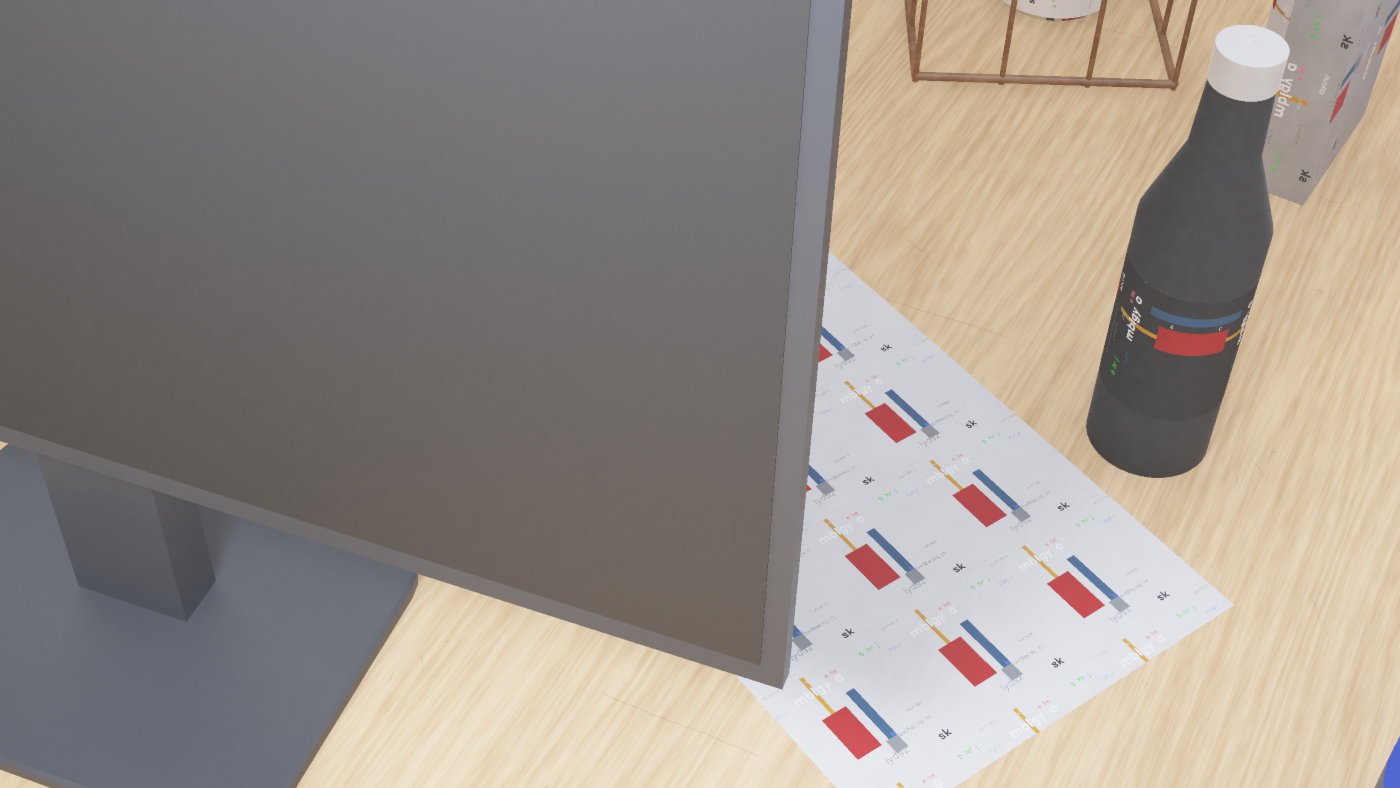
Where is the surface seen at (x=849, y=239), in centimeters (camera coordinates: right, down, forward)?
(8.1, -8.4, 106.1)

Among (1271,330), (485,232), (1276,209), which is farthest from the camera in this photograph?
(1276,209)

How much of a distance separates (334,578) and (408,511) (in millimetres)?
167

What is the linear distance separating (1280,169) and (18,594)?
69.6cm

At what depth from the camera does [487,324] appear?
2.082ft

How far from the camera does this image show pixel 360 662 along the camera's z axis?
0.84 m

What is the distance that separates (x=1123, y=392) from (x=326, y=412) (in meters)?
0.40

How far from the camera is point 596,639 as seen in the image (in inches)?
34.08

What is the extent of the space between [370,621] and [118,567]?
0.363 ft

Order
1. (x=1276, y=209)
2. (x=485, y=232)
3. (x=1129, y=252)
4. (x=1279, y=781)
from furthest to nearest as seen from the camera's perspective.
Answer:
(x=1276, y=209) → (x=1129, y=252) → (x=1279, y=781) → (x=485, y=232)

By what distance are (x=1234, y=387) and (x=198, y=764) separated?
535 millimetres

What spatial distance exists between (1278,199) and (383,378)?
613 mm

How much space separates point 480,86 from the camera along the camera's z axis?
0.56 metres

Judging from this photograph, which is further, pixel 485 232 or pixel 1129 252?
pixel 1129 252

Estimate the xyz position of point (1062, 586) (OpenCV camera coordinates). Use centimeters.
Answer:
(16.6, 8.8, 89.3)

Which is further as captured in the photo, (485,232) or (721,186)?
(485,232)

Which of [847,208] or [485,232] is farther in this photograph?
[847,208]

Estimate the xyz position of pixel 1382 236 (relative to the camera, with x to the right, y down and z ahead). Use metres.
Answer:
(0.376, -0.087, 1.073)

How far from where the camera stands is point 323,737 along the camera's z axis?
2.689 ft

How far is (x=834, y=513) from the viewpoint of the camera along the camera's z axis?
3.021 ft

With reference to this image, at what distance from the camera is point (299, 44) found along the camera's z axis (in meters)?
0.58

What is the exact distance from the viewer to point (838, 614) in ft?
2.88

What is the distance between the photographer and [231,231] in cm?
64.9
